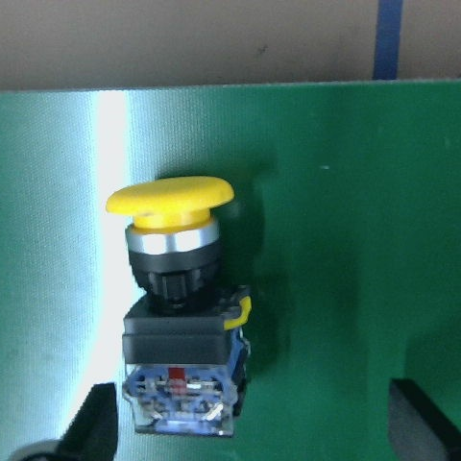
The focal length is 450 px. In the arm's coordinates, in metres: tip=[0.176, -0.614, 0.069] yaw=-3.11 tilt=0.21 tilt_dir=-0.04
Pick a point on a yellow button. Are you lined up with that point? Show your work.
Yellow button: at (173, 204)
Where the gripper would land: (249, 391)
Offset right in the image ≈ -0.018 m
Offset up in the image ≈ 0.068 m
Image right, in the arm's axes = (cos(yaw), sin(yaw)) = (cos(-3.11), sin(-3.11)) = (-1.000, -0.032)
Image up, in the arm's axes = (-sin(yaw), cos(yaw)) = (0.032, -1.000)
Move = offset right × image right + offset up × image up = -0.018 × (-1.000, -0.032) + 0.068 × (0.032, -1.000) = (0.020, -0.067) m
Target = tip + move = (0.176, -0.614) + (0.020, -0.067) = (0.196, -0.681) m
Length of the move = √(0.020² + (-0.067)²) = 0.070 m
Lined up (within 0.02 m)? 0.070 ≥ 0.02, so no
